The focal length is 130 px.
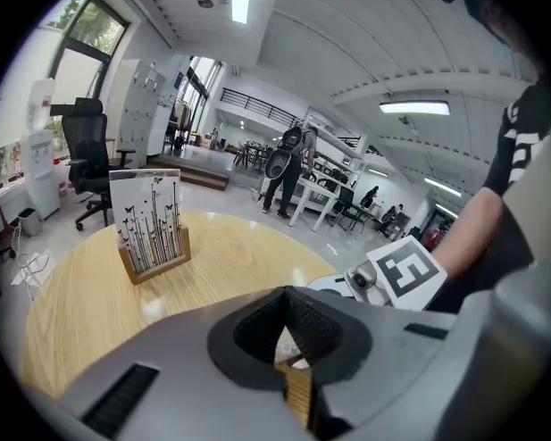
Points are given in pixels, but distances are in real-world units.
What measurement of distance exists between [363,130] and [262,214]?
11.935 ft

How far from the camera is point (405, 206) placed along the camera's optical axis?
3989 millimetres

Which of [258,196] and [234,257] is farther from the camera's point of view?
[258,196]

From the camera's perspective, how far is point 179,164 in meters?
2.33

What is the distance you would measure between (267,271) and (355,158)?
4.13 metres

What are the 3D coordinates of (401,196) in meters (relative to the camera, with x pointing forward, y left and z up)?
(4.144, -5.021, 0.969)

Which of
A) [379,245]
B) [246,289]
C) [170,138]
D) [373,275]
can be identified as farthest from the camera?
[379,245]

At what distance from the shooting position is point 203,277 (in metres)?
0.19

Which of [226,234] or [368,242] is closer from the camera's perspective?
[226,234]

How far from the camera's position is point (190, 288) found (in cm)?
16.7

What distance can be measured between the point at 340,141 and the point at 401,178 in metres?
3.99

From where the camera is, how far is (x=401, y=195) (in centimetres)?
414.8

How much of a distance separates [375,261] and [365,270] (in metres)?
0.02

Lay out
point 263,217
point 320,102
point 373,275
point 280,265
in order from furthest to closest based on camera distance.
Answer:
1. point 320,102
2. point 263,217
3. point 280,265
4. point 373,275

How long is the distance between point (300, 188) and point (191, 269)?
12.061 feet

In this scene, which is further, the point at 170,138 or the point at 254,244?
the point at 170,138

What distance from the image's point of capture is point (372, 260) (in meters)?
0.14

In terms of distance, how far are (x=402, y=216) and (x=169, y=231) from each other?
6.63m

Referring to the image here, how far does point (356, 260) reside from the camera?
82.14 inches

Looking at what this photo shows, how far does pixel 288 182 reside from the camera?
2061mm

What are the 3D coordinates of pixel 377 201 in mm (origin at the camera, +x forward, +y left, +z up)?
(4960, -4396, 847)

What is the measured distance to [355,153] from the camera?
2807 millimetres

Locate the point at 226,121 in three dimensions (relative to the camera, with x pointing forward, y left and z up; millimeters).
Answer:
(4417, 1925, 3818)
